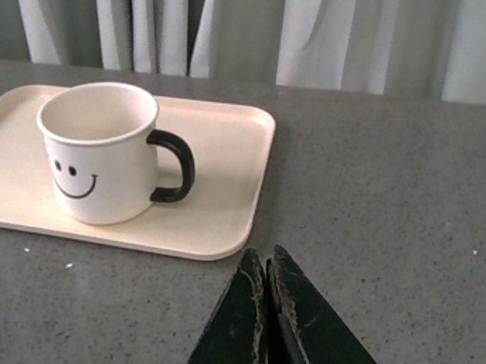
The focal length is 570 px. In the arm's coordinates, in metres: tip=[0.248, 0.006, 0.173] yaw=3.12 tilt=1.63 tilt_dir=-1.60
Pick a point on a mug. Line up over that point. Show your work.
Mug: pixel (97, 126)
Where the gripper would land: below the picture
Offset right in the picture: about -0.118 m
Offset up in the picture: about 0.367 m
Picture right, in the arm's axes = (cos(yaw), sin(yaw)) = (cos(3.12), sin(3.12)) = (-1.000, 0.022)
Picture up, in the arm's axes = (-sin(yaw), cos(yaw)) = (-0.022, -1.000)
Move = offset right * picture right + offset up * picture up = -0.118 * (-1.000, 0.022) + 0.367 * (-0.022, -1.000) = (0.110, -0.370) m
Target = tip + move = (0.248, 0.006) + (0.110, -0.370) = (0.358, -0.364) m
Distance to move = sqrt(0.110^2 + (-0.370)^2) = 0.386 m
Lined up before moving (within 0.02 m)? 0.386 >= 0.02, so no
